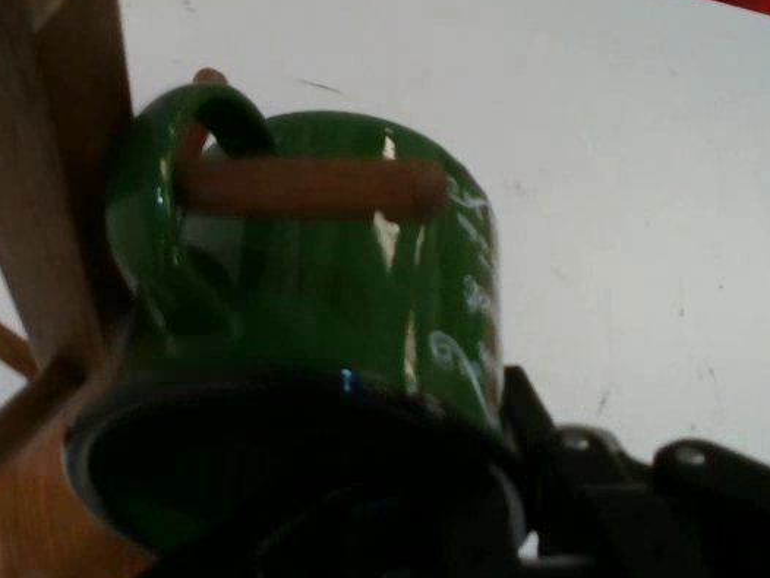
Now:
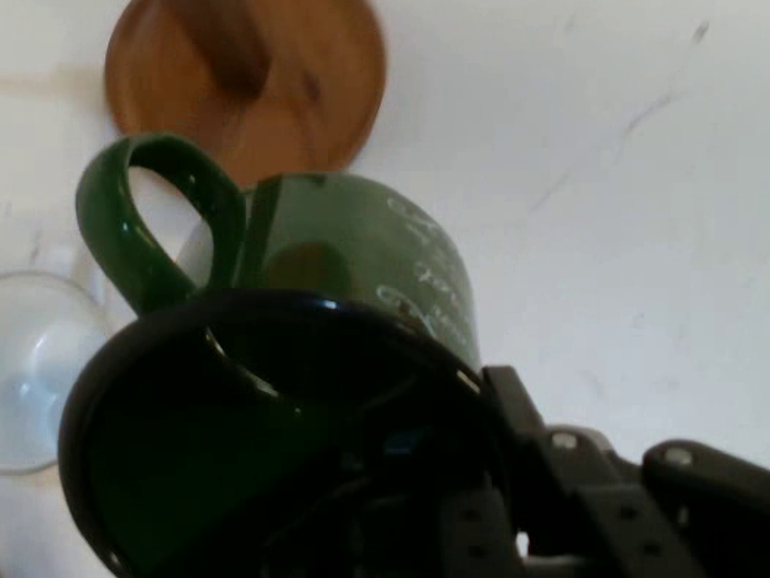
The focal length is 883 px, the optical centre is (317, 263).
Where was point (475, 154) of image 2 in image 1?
out of view
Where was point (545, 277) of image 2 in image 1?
out of view
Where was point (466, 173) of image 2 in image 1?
out of view
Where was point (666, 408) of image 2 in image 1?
out of view
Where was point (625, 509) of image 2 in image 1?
on the gripper
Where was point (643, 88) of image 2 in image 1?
out of view
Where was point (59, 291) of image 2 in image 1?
out of view
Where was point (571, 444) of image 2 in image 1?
on the gripper
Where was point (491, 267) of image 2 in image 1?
out of view
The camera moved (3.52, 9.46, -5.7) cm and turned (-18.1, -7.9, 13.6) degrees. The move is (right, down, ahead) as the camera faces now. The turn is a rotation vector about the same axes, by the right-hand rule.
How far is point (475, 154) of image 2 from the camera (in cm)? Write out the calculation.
Match in image 1: out of view, so can't triangulate
Depth ≈ 45.2 cm
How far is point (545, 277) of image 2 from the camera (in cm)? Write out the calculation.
Match in image 1: out of view, so can't triangulate
Depth ≈ 43.1 cm
